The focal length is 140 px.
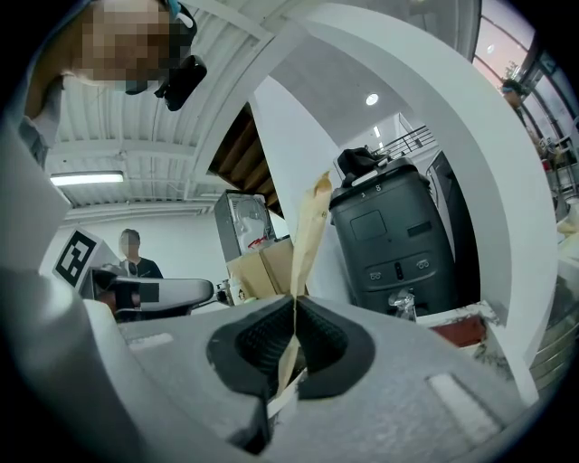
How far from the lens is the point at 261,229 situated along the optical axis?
65.92 inches

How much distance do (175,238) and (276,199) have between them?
237.8 cm

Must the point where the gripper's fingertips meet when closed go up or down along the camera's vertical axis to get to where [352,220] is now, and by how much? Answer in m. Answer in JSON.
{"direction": "up", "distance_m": 0.095}

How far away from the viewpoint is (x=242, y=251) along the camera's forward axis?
4.598 feet

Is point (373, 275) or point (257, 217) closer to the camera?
point (373, 275)

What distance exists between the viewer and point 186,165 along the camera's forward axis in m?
1.889

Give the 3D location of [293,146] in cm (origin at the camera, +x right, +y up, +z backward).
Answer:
(1.2, 73.9, -113.3)

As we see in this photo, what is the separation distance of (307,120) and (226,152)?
4.666 feet

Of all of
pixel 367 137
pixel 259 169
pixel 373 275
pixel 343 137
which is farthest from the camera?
pixel 343 137

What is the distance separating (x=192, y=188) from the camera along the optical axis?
2146mm

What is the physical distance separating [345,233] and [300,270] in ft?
2.261

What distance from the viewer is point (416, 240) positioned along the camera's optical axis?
0.486 meters

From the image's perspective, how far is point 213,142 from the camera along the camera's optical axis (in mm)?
1452

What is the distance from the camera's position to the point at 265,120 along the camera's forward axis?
95.0 cm

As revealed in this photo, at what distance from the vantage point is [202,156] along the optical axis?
1599 millimetres

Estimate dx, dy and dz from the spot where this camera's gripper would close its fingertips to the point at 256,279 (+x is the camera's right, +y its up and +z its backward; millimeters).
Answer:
(-208, -257, -669)

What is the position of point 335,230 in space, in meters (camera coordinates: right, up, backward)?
(0.363, -0.016, -1.127)

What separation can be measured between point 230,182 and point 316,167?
161.9 cm

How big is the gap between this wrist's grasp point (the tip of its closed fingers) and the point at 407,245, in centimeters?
66.6

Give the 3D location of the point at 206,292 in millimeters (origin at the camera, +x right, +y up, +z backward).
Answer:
(-95, -71, -129)

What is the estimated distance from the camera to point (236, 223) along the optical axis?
1.483m

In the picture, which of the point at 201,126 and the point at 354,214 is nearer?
the point at 354,214

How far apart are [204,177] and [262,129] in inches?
65.65

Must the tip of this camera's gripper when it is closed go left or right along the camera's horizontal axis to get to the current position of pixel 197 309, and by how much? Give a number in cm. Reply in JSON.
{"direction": "left", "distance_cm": 80.4}

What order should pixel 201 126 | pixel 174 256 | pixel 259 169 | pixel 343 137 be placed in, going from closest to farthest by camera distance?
pixel 201 126
pixel 259 169
pixel 174 256
pixel 343 137

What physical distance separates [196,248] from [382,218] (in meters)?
3.399
